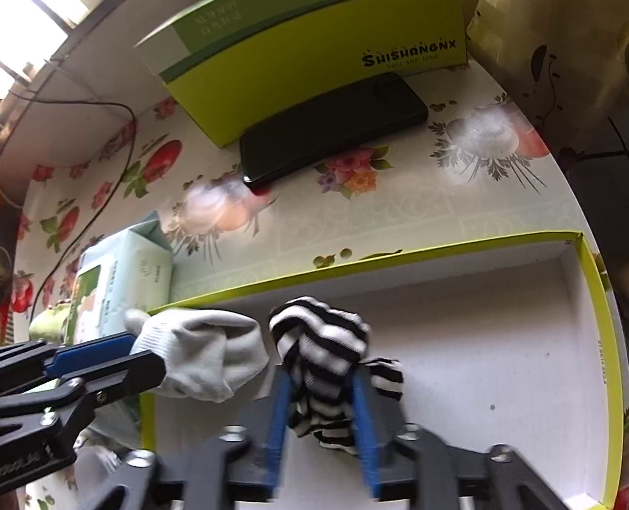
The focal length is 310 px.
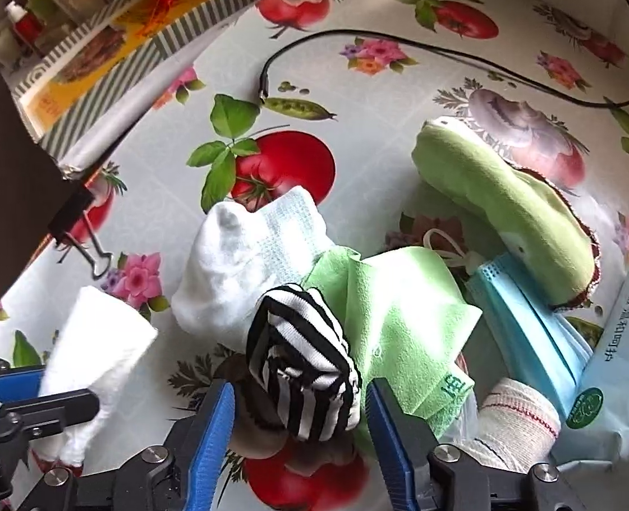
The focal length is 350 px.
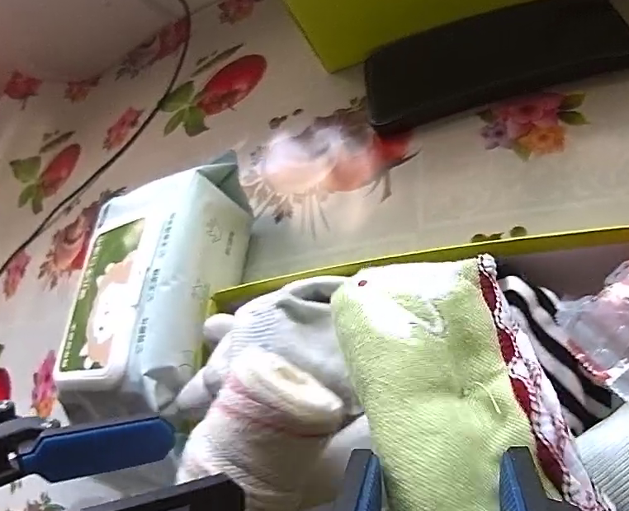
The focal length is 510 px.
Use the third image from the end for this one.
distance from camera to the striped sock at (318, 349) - 0.120 m
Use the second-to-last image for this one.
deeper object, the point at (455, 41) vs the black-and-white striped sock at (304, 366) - the point at (455, 41)
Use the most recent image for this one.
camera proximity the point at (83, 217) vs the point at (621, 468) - the point at (621, 468)
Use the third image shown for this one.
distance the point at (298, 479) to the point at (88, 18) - 0.562 m
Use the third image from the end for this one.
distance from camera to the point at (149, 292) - 0.210 m
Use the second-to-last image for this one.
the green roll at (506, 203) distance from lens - 0.138 m
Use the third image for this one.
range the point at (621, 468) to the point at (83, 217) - 0.447 m
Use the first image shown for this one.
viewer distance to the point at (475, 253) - 0.142 m
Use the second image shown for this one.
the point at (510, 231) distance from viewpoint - 0.141 m
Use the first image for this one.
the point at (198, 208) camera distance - 0.271 m
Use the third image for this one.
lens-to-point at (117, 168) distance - 0.442 m
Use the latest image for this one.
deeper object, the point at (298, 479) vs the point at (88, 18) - the point at (88, 18)
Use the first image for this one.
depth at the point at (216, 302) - 0.182 m
